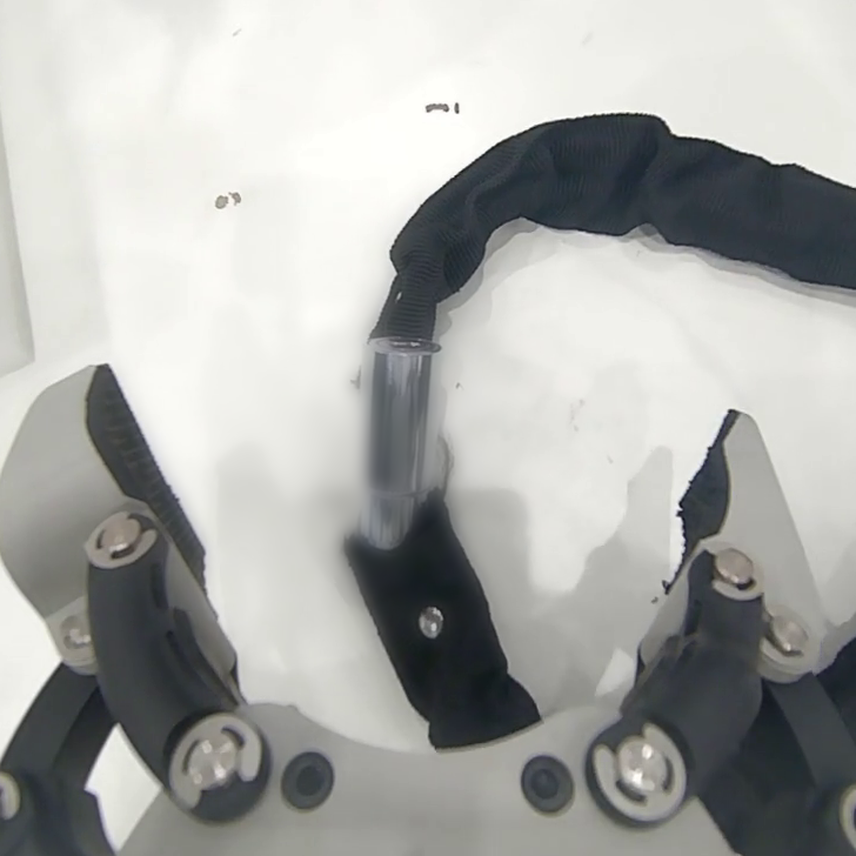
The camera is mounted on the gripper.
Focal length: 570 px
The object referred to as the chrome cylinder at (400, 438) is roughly 4.8 cm long.
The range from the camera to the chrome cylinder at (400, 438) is 12.8 cm.
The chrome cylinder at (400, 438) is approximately 2.0 cm in width.
